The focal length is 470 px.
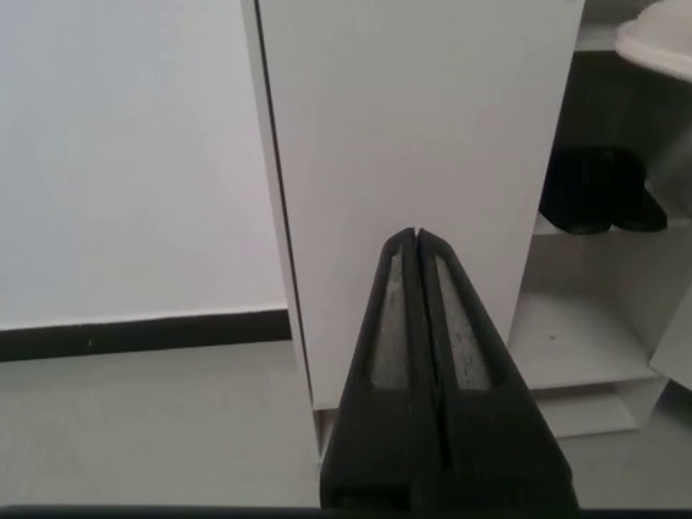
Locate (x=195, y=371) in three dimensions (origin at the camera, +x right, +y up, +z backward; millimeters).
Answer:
(-230, -171, -743)

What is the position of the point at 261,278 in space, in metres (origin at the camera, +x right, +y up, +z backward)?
(-0.125, -0.029, -0.721)

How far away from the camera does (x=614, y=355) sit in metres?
0.587

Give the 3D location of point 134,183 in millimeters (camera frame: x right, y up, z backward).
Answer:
(-267, 96, -623)

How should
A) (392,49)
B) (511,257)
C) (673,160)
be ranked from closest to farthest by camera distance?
(392,49)
(511,257)
(673,160)

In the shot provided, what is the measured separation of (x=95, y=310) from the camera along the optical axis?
28.89 inches

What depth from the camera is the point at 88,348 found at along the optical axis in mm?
759

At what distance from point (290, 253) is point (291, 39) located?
0.164 meters

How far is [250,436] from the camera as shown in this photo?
66.0 centimetres

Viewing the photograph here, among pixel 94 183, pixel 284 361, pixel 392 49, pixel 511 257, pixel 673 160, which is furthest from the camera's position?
pixel 284 361

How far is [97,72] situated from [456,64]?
1.390 ft

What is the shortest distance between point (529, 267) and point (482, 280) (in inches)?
12.03

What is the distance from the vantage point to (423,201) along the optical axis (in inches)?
15.03

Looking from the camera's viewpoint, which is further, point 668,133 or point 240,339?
point 240,339

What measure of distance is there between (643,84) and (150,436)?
0.792 m

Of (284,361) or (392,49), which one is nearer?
(392,49)

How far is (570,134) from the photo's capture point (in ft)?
2.025

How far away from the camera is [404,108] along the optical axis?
33.6 cm

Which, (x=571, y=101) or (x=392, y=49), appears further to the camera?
(x=571, y=101)

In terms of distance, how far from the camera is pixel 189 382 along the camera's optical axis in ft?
2.390

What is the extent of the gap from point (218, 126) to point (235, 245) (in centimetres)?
17.2

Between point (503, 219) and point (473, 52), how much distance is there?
0.474 feet

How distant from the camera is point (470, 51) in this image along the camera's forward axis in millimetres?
316
